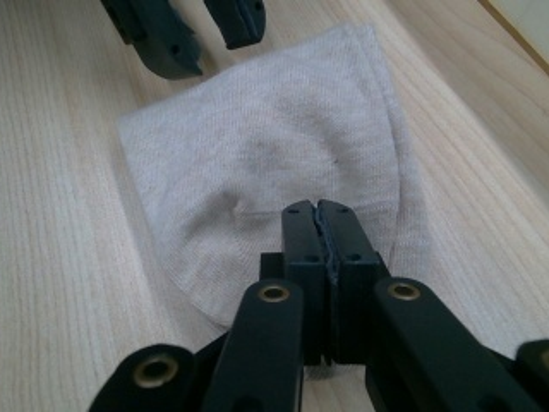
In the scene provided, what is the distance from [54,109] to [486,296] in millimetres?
173

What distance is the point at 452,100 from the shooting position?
15.0 centimetres

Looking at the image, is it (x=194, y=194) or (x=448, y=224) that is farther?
(x=448, y=224)

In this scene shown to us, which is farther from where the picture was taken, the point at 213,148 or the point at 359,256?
the point at 213,148

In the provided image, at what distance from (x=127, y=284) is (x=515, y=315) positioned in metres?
0.12

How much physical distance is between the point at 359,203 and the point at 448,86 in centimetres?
8.6

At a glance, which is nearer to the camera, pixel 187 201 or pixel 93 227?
pixel 187 201

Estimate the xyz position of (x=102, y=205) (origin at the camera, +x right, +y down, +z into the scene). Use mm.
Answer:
(-61, 0, 132)

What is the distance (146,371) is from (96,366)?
69mm

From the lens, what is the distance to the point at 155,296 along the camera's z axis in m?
0.12

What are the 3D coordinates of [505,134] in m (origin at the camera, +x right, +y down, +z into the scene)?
(0.090, -0.028, 0.143)

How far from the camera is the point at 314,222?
3.42 inches

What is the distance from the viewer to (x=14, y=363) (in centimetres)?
11.1

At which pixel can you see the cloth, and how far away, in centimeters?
(263, 146), 10.1 centimeters

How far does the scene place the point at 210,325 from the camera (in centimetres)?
10.2

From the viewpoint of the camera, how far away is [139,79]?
0.16 m

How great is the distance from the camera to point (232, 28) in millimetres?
146

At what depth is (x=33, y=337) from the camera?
114 mm
